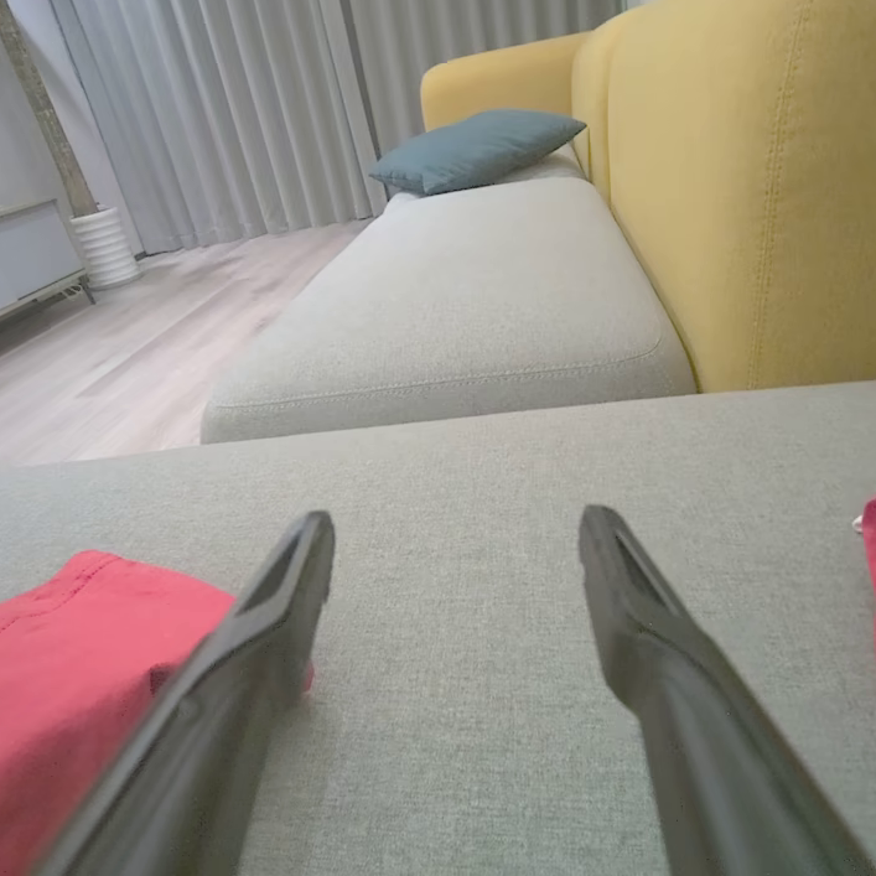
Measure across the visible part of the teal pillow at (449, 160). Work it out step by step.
Actual span ≈ 52.8 cm
Edges: (384, 184), (569, 118)
Span in pixels = √((569 - 384)² + (184 - 118)²) = 196 px
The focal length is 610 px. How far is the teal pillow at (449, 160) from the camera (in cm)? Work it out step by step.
Depth = focal length · actual span / span in pixels = 610 · 52.8 / 196 = 164.3 cm
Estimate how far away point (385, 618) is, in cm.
28.6
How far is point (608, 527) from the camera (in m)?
0.100
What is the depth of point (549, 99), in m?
2.416
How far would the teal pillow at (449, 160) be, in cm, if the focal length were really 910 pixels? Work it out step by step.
Depth = focal length · actual span / span in pixels = 910 · 52.8 / 196 = 245.1 cm
